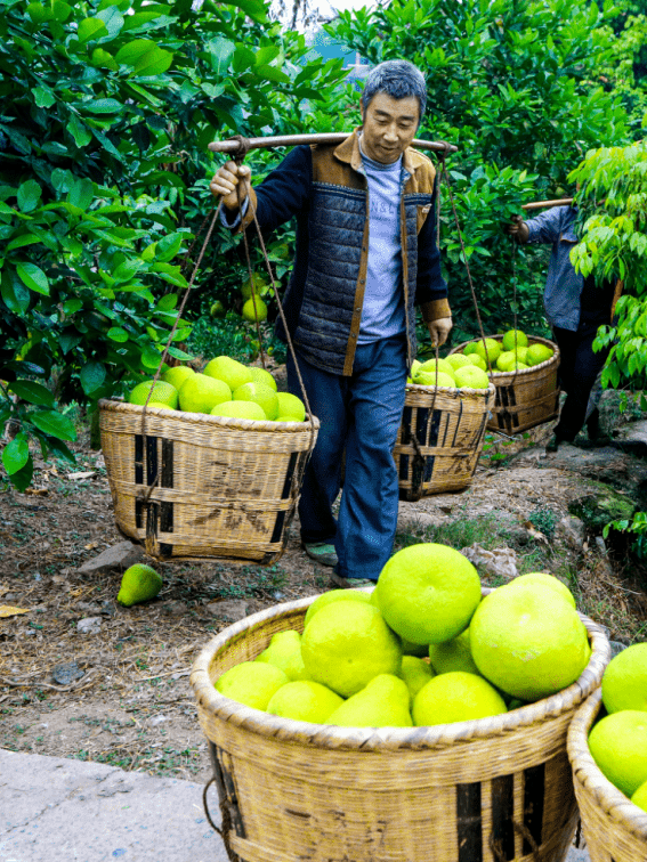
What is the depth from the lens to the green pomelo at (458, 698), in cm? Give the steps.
Edges: (411, 715), (504, 700)
True size across the view ≈ 17.0 cm
Size in the image = √((504 - 411)² + (715 - 700)²) = 94 px
Focal length ≈ 880 px
Depth = focal length × true size / size in the image = 880 × 17.0 / 94 = 159.1 cm
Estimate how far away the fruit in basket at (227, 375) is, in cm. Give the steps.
Edges: (212, 359), (248, 382)
True size across the view ≈ 15.9 cm
Size in the image = √((248 - 212)² + (382 - 359)²) = 43 px
Depth = focal length × true size / size in the image = 880 × 15.9 / 43 = 325.4 cm
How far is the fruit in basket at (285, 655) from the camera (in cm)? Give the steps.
Edges: (255, 658), (302, 658)
True size across the view ≈ 10.2 cm
Size in the image = 302 - 255 = 47 px
Depth = focal length × true size / size in the image = 880 × 10.2 / 47 = 191.0 cm
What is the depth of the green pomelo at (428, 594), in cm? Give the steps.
Edges: (377, 594), (481, 594)
True size across the view ≈ 20.5 cm
Size in the image = 481 - 377 = 104 px
Depth = focal length × true size / size in the image = 880 × 20.5 / 104 = 173.5 cm
